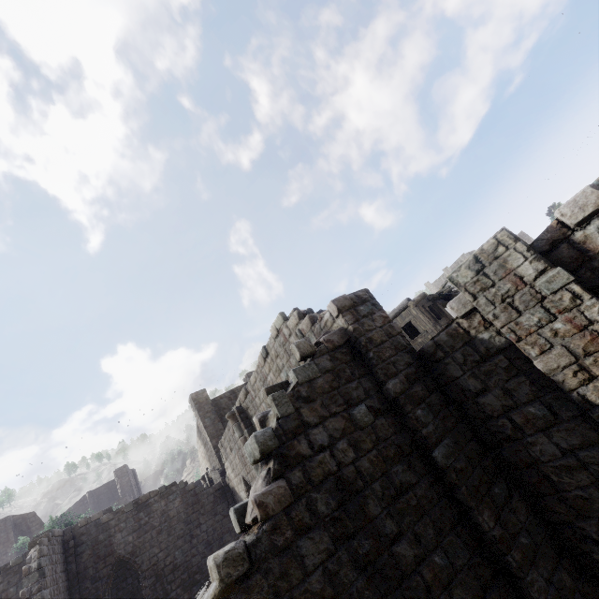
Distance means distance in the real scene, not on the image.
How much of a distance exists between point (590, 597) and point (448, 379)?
3817 mm

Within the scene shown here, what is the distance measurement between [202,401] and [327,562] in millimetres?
21812

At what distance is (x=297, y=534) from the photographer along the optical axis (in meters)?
4.39

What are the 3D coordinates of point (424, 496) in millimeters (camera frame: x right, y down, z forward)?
(2215, 3492, 5309)

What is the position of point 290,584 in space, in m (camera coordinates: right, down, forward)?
(-0.12, 3.82, 4.02)

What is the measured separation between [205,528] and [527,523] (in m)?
20.4

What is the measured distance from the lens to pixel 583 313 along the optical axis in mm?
4637

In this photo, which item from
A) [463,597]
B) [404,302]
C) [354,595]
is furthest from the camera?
[404,302]

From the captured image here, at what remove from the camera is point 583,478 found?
5.07 metres

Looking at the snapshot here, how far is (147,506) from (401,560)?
20509mm

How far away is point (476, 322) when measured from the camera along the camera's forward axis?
603cm

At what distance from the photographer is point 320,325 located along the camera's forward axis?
25.4 ft

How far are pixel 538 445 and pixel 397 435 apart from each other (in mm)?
2483

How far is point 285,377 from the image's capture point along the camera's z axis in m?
10.4

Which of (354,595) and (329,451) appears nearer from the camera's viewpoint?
(354,595)

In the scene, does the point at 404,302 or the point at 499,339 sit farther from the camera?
the point at 404,302

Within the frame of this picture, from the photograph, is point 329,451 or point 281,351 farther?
point 281,351

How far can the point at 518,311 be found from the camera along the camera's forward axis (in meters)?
5.21

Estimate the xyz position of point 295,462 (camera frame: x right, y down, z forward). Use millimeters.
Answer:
(-70, 2718, 4984)

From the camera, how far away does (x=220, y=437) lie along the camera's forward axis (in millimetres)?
22781

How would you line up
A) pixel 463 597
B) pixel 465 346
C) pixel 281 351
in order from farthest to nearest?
pixel 281 351, pixel 465 346, pixel 463 597

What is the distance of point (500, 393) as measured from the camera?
583 cm

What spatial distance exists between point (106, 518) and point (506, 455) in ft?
73.1
